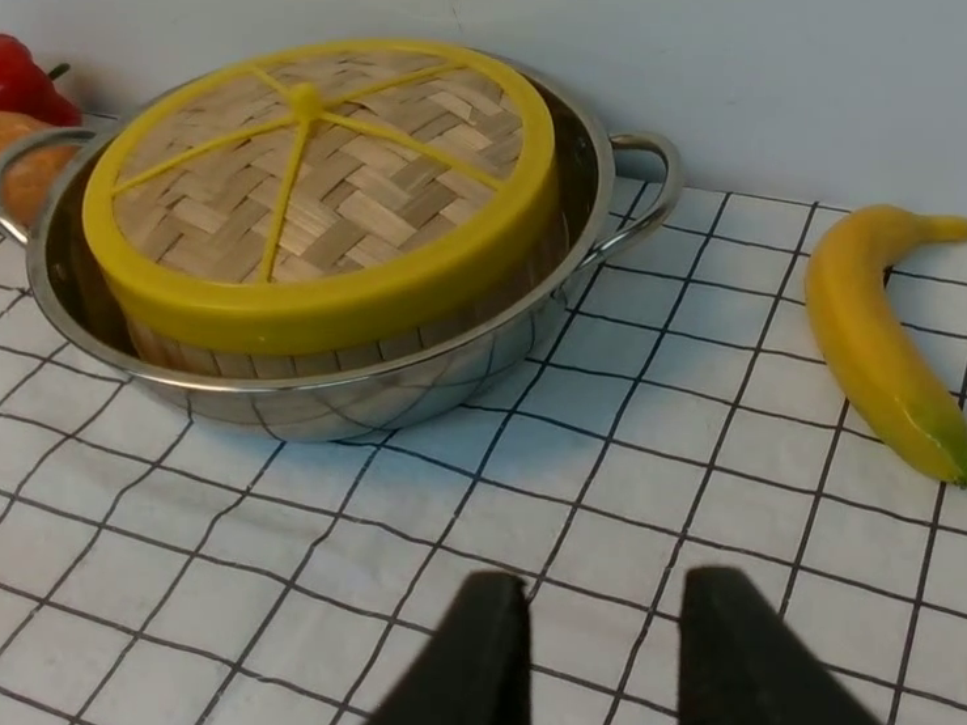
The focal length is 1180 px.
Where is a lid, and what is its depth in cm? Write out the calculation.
Pixel: (322, 187)
Edge pixels: (89, 243), (552, 151)
Size in pixels = √((552 − 89)² + (243 − 151)²) = 472 px
Physical size ≈ 21.4 cm
Depth = focal length × physical size ÷ size in pixels = 1180 × 21.4 ÷ 472 = 53.5 cm
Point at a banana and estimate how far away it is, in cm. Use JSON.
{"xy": [893, 388], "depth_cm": 50.2}
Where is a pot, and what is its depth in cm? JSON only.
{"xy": [363, 401], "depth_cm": 51.3}
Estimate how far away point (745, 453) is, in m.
0.53
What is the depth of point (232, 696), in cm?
46.8
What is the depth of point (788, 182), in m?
0.66
